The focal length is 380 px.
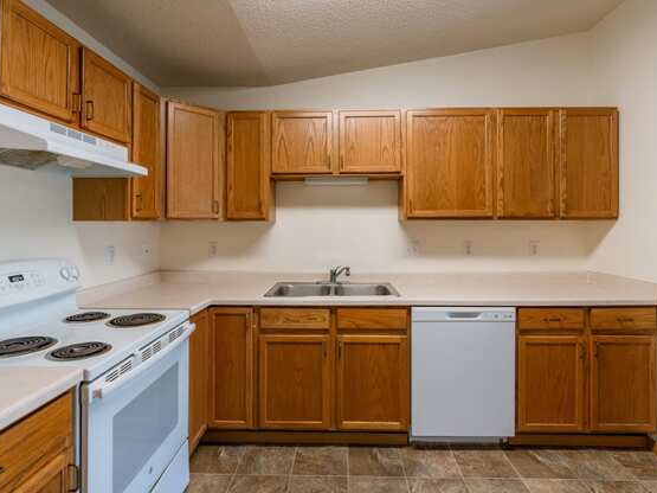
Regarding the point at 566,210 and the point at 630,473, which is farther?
the point at 566,210

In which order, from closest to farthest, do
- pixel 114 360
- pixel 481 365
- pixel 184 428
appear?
pixel 114 360
pixel 184 428
pixel 481 365

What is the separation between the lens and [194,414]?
2114mm

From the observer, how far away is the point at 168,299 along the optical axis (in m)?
2.25

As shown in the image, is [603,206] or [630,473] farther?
[603,206]

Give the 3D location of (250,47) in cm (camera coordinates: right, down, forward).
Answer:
(-48, -122, 237)

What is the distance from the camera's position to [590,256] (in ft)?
9.32

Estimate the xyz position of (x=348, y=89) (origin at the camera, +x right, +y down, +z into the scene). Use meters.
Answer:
(0.16, -1.20, 2.92)

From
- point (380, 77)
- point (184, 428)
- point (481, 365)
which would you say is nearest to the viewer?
point (184, 428)

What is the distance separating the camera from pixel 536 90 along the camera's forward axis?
2.87 meters

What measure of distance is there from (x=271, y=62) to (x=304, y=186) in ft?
2.90

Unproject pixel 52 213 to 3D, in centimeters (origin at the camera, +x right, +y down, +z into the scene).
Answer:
(-137, -16, 194)

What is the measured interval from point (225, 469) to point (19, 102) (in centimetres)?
193

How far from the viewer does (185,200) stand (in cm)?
249

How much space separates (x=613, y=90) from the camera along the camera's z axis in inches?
102

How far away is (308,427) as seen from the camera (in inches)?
90.0

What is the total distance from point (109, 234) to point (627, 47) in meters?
3.49

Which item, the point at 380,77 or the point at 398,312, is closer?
the point at 398,312

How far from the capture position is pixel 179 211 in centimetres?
247

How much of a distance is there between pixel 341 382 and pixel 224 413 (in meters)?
0.73

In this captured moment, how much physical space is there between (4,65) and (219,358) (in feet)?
5.52

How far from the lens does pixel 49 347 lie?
4.49 feet

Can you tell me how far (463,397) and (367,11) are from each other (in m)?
2.28
